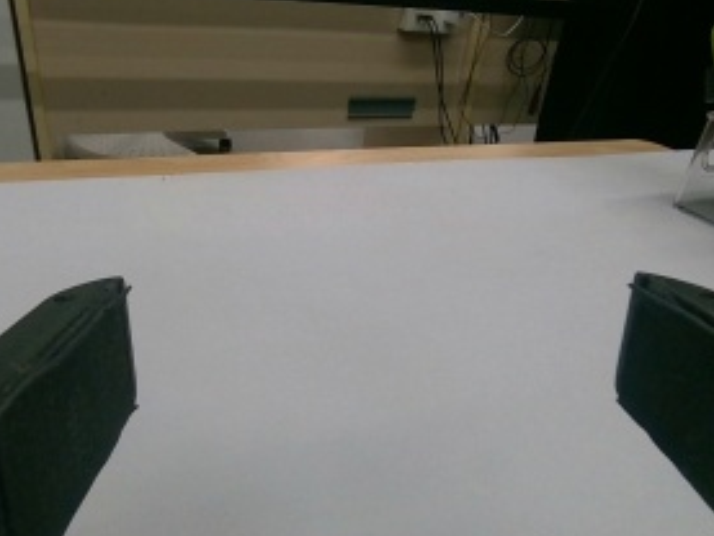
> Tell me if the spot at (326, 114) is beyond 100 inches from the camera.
Nope
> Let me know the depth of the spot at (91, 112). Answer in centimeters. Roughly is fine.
About 130 centimeters
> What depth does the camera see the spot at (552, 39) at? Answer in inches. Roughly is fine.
About 66 inches
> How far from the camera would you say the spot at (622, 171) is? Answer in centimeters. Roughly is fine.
About 53 centimeters
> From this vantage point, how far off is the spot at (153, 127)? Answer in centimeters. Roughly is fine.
About 139 centimeters
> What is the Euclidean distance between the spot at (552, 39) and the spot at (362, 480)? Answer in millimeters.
About 1768 millimeters
